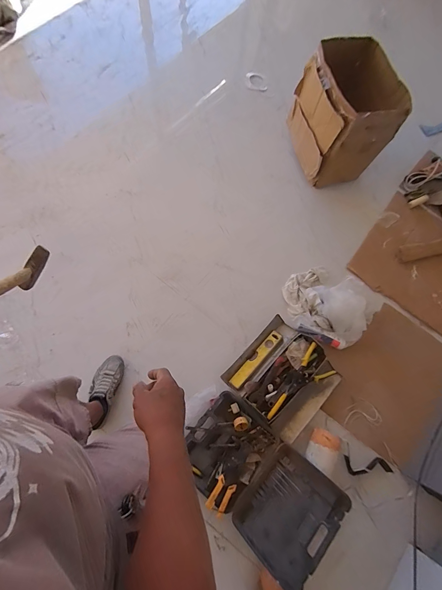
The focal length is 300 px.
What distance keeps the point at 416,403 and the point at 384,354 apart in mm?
214

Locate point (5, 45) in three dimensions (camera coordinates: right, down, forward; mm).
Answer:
(-1125, -1304, 1566)

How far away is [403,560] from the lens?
1073mm

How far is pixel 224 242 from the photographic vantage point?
1.409 meters

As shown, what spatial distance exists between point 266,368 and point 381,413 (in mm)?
497

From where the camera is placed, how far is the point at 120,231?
1356 millimetres

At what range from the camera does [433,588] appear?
3.209 ft

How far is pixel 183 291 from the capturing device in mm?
1326

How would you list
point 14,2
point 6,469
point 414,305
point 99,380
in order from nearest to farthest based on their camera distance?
1. point 6,469
2. point 99,380
3. point 414,305
4. point 14,2

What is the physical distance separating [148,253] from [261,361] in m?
0.684

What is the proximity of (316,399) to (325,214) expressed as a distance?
2.931 feet

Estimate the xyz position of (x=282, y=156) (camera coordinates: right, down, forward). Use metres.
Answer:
(0.319, -0.718, 1.551)

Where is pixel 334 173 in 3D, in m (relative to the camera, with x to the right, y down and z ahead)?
(0.559, -0.599, 1.482)

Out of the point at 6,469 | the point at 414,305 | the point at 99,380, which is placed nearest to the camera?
the point at 6,469

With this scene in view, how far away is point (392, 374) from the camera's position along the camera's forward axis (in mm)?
1228

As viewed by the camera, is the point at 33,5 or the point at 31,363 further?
the point at 33,5

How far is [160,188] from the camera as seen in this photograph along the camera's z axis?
143.4 centimetres

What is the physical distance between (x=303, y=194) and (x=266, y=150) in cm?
29.1

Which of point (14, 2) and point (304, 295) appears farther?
point (14, 2)

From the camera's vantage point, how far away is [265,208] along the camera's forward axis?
147.5cm

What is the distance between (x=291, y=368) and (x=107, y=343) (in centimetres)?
74.9

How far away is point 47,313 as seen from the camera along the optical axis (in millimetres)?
1235
